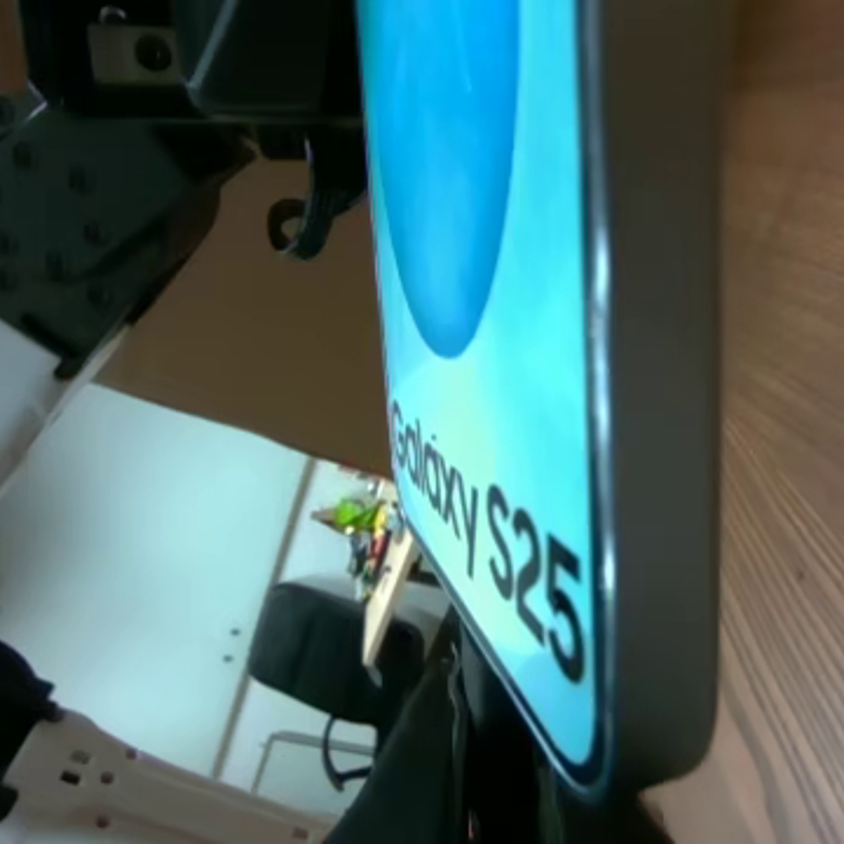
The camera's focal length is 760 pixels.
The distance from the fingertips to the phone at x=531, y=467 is 5.5 centimeters.
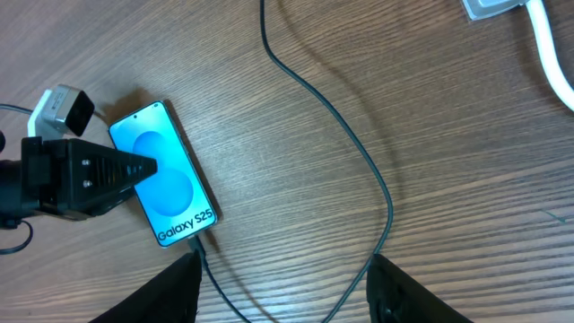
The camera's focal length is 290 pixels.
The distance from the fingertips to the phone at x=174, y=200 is 24.0 centimeters.
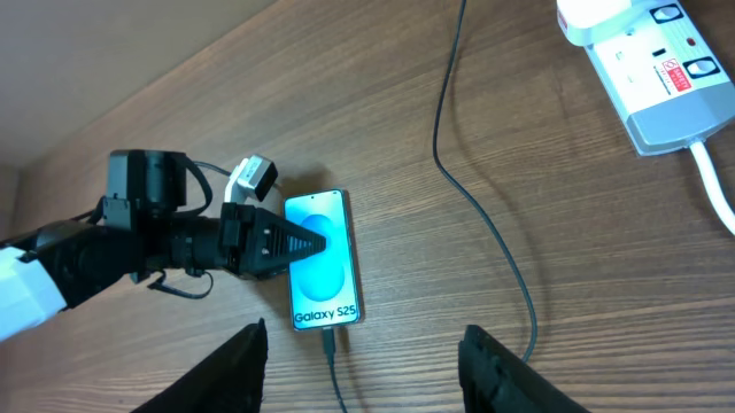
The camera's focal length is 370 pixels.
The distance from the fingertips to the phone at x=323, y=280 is 30.1 centimeters.
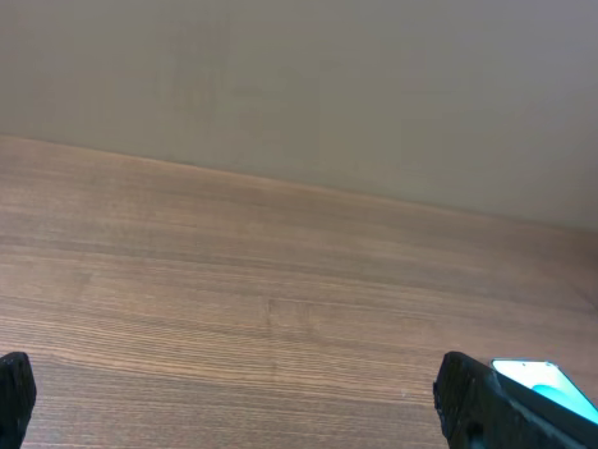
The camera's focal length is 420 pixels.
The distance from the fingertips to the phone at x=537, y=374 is 38.6 centimeters.
